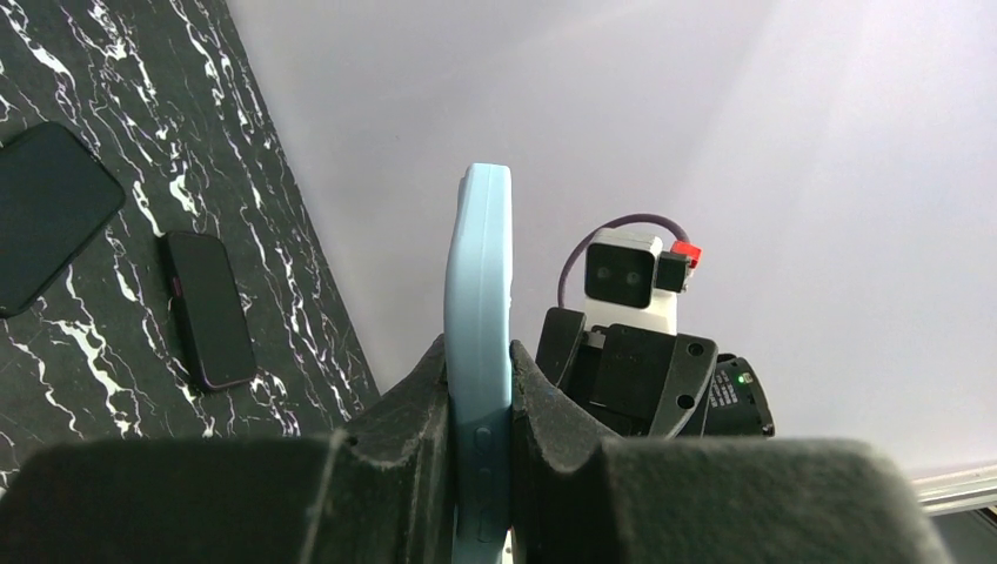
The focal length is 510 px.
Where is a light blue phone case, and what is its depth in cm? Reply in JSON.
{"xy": [479, 263], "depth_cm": 9.9}
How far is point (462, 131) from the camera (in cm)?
72.3
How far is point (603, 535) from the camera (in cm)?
3.6
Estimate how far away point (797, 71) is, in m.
0.638
